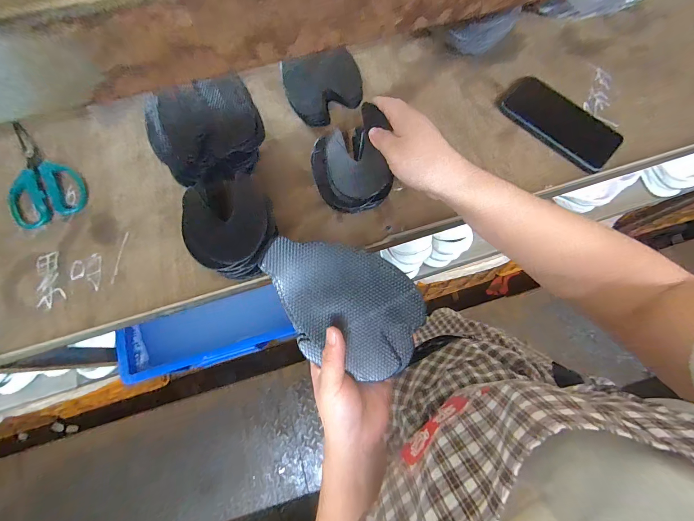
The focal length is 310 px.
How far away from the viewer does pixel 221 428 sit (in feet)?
4.234

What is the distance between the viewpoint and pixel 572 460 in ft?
0.568

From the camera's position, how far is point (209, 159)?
357 mm

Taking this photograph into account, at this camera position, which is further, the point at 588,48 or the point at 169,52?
the point at 588,48

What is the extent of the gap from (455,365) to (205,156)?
0.401 metres

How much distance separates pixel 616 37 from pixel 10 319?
0.920 metres

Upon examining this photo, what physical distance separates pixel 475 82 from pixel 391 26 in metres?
0.417

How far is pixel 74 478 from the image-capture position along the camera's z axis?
1.191 metres

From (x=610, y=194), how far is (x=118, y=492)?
1.961m

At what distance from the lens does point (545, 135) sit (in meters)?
0.415

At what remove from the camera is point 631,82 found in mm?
467

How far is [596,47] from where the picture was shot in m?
0.478

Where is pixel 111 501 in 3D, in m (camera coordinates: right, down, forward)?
(-0.909, 0.932, 1.196)

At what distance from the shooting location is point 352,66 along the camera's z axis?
42.5 cm

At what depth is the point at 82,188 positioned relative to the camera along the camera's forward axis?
0.403 meters

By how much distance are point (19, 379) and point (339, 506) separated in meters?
0.827

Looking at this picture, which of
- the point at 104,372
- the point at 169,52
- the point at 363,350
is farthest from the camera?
the point at 104,372

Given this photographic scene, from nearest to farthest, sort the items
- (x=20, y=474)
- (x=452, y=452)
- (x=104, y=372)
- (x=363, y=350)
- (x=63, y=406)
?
1. (x=452, y=452)
2. (x=363, y=350)
3. (x=104, y=372)
4. (x=20, y=474)
5. (x=63, y=406)

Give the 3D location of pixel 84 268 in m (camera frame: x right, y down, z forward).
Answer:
(-0.316, 0.010, 0.373)

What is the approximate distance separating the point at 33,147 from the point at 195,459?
1.303m

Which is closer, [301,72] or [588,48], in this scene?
[301,72]

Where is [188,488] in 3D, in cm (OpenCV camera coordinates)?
(-63.5, 91.3, 123.5)

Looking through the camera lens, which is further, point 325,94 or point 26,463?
point 26,463
